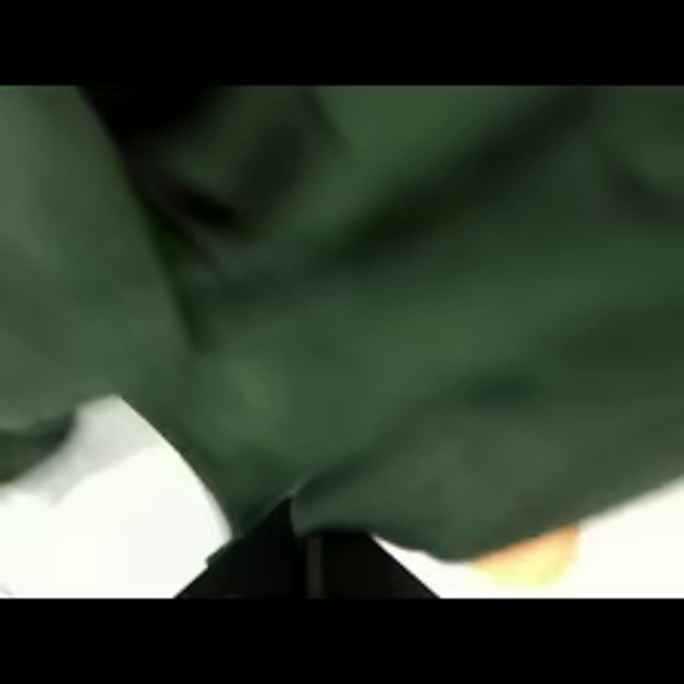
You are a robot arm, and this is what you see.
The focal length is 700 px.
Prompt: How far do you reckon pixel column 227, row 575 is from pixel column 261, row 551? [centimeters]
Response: 1.4 cm

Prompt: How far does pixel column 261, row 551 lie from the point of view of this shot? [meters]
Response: 0.152 m

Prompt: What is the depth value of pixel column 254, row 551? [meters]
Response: 0.152 m

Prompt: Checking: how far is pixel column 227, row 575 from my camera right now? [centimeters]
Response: 14.0 cm

